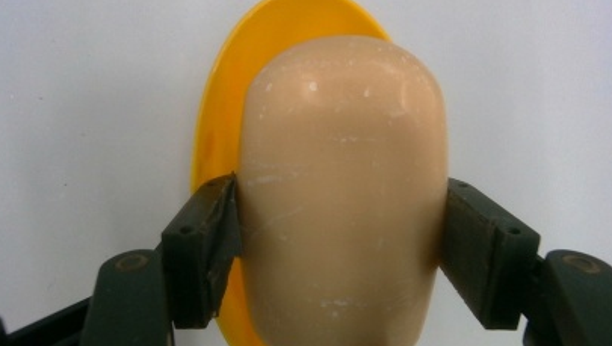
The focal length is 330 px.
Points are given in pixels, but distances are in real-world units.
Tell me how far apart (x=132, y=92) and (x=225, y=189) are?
88 millimetres

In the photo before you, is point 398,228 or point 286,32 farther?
point 286,32

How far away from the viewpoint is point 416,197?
0.259 ft

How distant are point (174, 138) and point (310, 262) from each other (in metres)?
0.10

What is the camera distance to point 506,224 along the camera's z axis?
70 mm

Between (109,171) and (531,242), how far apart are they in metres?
0.15

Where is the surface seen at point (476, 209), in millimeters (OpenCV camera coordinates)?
(40, 8, 76)

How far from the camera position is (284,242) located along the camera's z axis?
0.08 meters

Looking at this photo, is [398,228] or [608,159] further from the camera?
[608,159]

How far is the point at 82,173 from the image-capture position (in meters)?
0.14

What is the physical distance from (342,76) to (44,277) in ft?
0.50

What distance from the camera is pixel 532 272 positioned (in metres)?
0.07

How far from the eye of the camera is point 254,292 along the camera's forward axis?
9.0 centimetres

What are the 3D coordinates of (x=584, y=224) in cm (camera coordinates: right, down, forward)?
(16.3, 3.0, 19.4)

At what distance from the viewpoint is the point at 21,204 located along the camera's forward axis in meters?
0.14

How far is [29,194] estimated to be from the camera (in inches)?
5.33

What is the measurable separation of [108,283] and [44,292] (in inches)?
4.53

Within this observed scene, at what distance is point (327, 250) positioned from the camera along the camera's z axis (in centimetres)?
7.9

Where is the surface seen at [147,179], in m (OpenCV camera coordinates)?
(-0.070, 0.003, 0.144)

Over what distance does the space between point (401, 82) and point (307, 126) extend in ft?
0.07

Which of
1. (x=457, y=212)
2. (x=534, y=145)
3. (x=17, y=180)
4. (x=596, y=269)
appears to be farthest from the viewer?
(x=534, y=145)

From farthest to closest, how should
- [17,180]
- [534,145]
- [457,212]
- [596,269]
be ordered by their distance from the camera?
[534,145] > [17,180] > [457,212] > [596,269]

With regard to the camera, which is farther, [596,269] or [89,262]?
[89,262]
